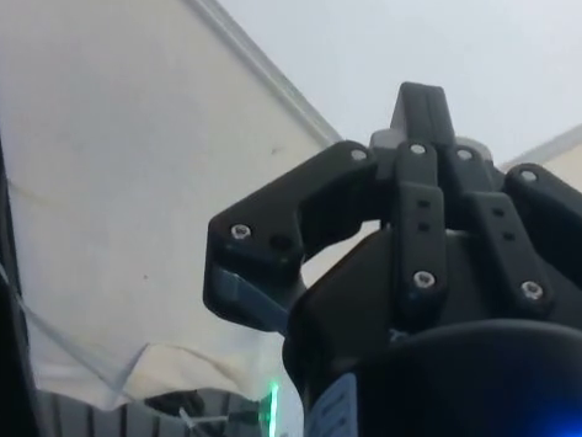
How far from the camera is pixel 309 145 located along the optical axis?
619 mm

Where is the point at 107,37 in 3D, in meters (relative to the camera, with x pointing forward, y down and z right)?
(0.564, -0.133, -0.135)

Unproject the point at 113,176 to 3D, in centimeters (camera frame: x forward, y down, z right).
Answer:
(66.1, -3.6, -15.4)

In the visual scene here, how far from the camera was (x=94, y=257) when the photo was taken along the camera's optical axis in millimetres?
736

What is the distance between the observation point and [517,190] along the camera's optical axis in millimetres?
187

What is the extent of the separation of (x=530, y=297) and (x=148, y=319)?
2.278 ft

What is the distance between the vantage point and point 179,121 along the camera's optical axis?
2.008 ft

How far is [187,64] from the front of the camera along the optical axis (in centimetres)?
57.4

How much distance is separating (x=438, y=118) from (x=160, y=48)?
15.21 inches

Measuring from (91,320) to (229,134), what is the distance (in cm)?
30.3

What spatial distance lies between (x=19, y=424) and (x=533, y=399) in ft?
3.119

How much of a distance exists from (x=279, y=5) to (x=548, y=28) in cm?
19.1

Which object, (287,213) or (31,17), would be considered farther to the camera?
(31,17)

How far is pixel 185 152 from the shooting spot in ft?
2.081

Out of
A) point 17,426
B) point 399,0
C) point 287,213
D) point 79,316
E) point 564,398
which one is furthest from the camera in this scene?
point 17,426

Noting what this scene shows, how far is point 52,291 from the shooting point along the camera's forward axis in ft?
2.547

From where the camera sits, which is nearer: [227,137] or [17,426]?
[227,137]

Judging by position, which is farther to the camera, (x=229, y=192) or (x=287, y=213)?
(x=229, y=192)

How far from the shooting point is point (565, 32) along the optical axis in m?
0.528

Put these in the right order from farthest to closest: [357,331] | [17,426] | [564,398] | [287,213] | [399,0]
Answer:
1. [17,426]
2. [399,0]
3. [287,213]
4. [357,331]
5. [564,398]

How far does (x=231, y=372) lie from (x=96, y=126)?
0.331 m

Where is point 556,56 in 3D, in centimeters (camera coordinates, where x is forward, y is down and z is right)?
(54.1, -11.8, 19.4)

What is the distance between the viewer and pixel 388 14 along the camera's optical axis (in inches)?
20.83
